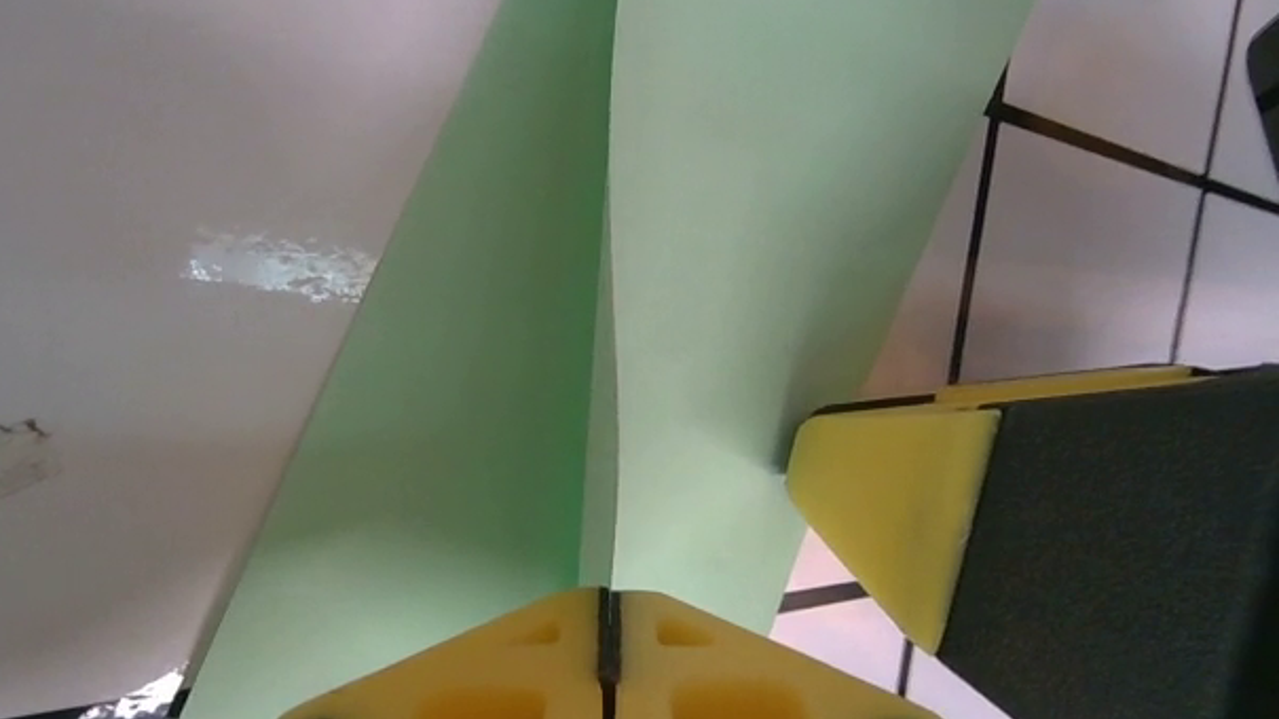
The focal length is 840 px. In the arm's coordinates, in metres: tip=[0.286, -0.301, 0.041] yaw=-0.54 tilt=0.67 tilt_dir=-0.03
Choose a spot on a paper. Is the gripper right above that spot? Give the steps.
Paper: at (652, 256)
Where the gripper would land: (484, 538)
Gap right in the image ~ 0.029 m
Gap up in the image ~ 0.039 m
Image right, in the arm's axes = (cos(yaw), sin(yaw)) = (cos(-0.54), sin(-0.54)) = (0.858, -0.514)
Image up, in the arm's axes = (-sin(yaw), cos(yaw)) = (0.514, 0.858)
Move = gap right * image right + gap up * image up = 0.029 * (0.858, -0.514) + 0.039 * (0.514, 0.858) = (0.045, 0.019) m
Goal = tip + move = (0.286, -0.301) + (0.045, 0.019) = (0.331, -0.282) m
Length of the move = sqrt(0.045**2 + 0.019**2) = 0.049 m
Lined up (within 0.02 m)? 0.049 >= 0.02, so no
